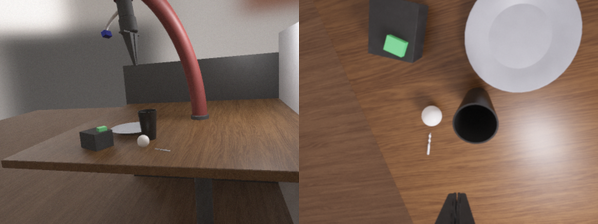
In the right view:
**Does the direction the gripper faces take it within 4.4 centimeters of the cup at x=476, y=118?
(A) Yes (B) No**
A

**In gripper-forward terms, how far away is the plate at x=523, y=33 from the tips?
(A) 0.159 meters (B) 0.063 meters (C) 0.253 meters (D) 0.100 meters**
C

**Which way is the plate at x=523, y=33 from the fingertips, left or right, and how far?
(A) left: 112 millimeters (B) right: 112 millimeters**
B

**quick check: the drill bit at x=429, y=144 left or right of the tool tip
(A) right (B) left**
B

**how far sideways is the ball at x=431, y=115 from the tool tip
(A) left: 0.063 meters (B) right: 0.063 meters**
A

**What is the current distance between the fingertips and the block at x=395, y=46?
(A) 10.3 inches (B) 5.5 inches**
A

